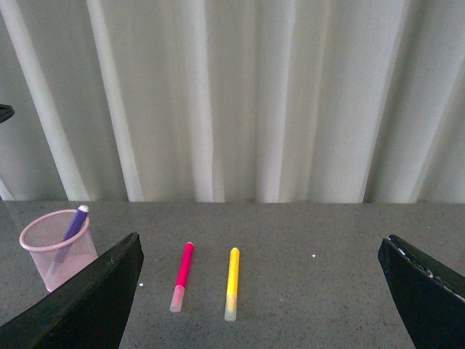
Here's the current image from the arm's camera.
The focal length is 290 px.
Operator: Seen from the camera, in which direction would pushing the pink pen located at 178,294 sideways never bring it nearer to the cup located at 59,258: left or right?
Robot: right
Operator: If this image were mirrored left-to-right, would the pink pen located at 178,294 then be to the left or right of the cup located at 59,258?
Robot: left
